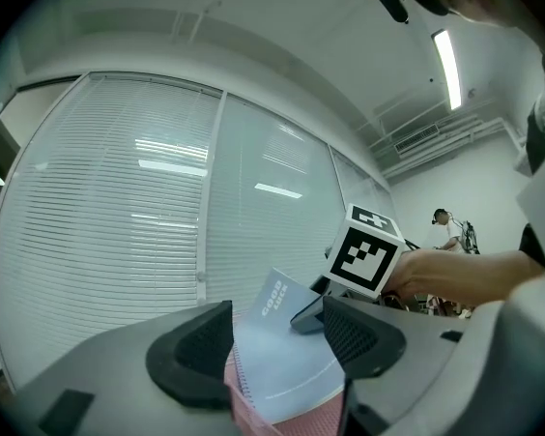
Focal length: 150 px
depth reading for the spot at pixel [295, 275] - 29 inches.
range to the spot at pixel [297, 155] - 41 inches.
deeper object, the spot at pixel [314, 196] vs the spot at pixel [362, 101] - The spot at pixel [362, 101].
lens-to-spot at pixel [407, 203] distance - 82 inches.
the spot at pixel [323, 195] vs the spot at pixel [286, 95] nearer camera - The spot at pixel [323, 195].
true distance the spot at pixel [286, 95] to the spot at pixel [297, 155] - 34 inches.
